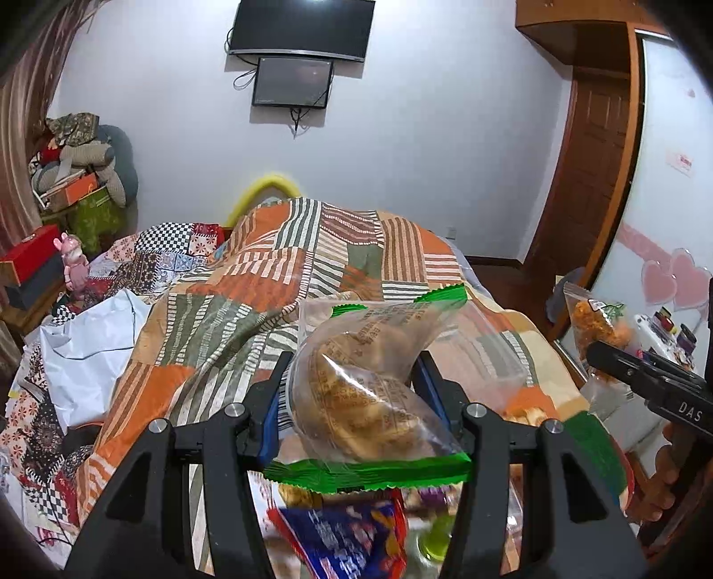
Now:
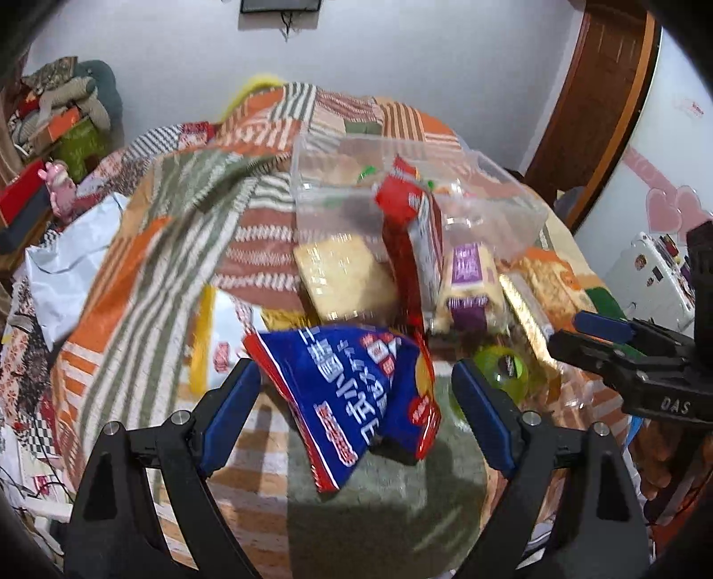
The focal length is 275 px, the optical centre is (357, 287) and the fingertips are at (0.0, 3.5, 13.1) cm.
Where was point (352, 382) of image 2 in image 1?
[343, 550]
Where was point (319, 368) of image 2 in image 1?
[322, 540]
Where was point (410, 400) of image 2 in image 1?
[382, 559]
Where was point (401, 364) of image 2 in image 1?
[376, 543]
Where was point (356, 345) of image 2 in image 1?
[347, 529]
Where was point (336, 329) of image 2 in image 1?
[334, 513]
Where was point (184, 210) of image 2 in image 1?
[201, 368]
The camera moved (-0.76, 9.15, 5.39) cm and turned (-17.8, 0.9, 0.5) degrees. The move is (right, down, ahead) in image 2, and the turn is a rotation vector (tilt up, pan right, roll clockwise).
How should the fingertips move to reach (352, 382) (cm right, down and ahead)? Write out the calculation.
Same point in image 1: (343, 550)
Lens distortion: too large to triangulate
Estimated depth ≈ 11.3 cm
Right of the camera ≈ -0.2 cm
Down from the camera ≈ 4.1 cm
From the fingertips = (right, down, depth) - fingertips = (-0.2, 4.1, 11.3) - (0.0, 3.5, 13.1) = (-0.2, 0.6, -1.8) cm
If I closed now, would that point be between the fingertips? yes
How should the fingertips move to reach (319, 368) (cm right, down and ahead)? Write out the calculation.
Same point in image 1: (322, 540)
Lens distortion: too large to triangulate
Estimated depth ≈ 12.0 cm
Right of the camera ≈ -1.7 cm
Down from the camera ≈ 3.7 cm
From the fingertips = (right, down, depth) - fingertips = (-1.7, 3.7, 12.0) - (0.0, 3.5, 13.1) = (-1.7, 0.2, -1.1) cm
If I closed now, would that point be between the fingertips? yes
